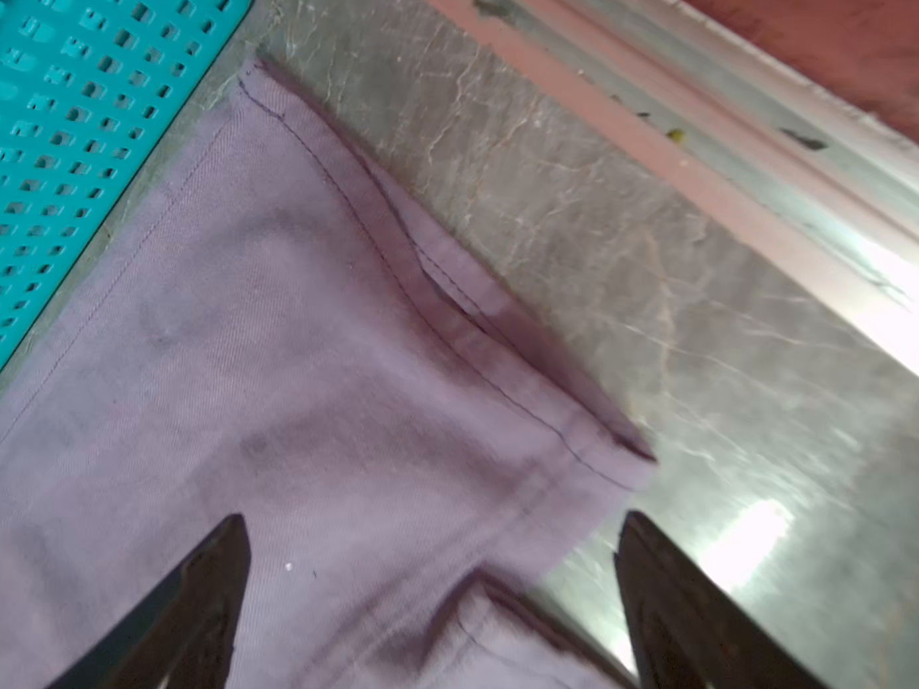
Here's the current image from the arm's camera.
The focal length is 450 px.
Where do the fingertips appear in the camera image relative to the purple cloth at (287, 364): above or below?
below

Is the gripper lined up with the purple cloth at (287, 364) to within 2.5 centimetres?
no

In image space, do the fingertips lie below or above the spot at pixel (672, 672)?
above

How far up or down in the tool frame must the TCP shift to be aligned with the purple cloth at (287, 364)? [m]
down: 0.022 metres

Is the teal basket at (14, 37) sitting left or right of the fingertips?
left

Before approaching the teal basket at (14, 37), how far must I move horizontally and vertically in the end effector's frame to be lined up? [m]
left: 0.119 metres / up: 0.091 metres

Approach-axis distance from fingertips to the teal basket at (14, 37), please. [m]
about 0.087 metres

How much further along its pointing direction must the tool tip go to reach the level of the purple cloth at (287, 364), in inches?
about 3.6 inches

